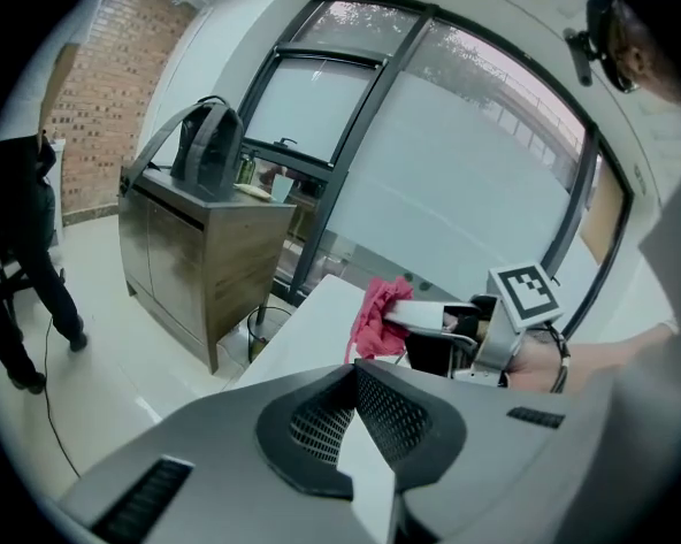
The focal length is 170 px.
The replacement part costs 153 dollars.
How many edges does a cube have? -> 12 edges
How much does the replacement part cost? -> 153 dollars
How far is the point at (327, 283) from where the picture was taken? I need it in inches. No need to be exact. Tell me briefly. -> About 24 inches.
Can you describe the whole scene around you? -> You are in a bright room with large dark-framed windows, a brick wall and a pale shiny floor. A person's hand is holding a gripper-like device with a black-and-white square marker, and a red cloth is at its tip above a white surface. A wooden cabinet with a backpack on top stands near the windows, and another person in dark trousers is standing on the left.
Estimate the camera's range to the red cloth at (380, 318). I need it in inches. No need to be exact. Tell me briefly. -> About 7 inches from the camera.
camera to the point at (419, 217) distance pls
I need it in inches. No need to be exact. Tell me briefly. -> Looks like 36 inches.
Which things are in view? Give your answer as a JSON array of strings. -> ["red cloth", "hand-held gripper", "black-and-white square marker", "backpack", "wooden cabinet", "windows", "brick wall", "white surface", "bin", "cable", "people"]
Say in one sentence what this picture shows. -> It shows a wide-angle view of a room where someone uses a hand-held gripper with a red cloth at its tip, near a wooden cabinet with a backpack on it.
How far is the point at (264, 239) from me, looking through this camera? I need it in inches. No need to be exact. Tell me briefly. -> Somewhere near 24 inches.
